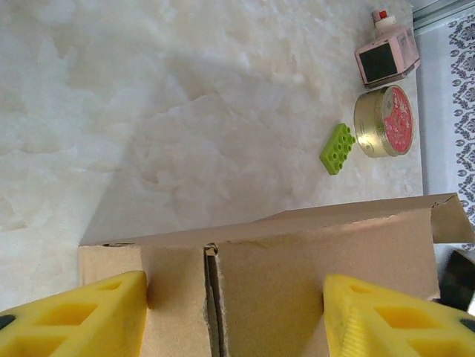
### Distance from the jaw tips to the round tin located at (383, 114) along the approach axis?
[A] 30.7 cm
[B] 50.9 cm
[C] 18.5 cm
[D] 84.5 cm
[A]

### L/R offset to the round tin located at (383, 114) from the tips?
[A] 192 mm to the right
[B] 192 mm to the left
[A]

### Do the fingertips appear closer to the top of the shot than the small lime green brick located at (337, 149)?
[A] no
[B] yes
[A]

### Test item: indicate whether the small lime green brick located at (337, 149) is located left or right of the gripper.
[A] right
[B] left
[A]

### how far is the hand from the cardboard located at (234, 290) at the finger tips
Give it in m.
0.021 m

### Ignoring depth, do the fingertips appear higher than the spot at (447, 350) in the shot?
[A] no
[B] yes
[B]

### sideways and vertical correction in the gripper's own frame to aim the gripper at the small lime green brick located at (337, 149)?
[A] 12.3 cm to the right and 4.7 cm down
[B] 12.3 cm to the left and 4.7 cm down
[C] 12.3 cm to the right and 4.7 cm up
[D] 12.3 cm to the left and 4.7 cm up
[A]

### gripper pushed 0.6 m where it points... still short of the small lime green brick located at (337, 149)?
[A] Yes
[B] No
[B]

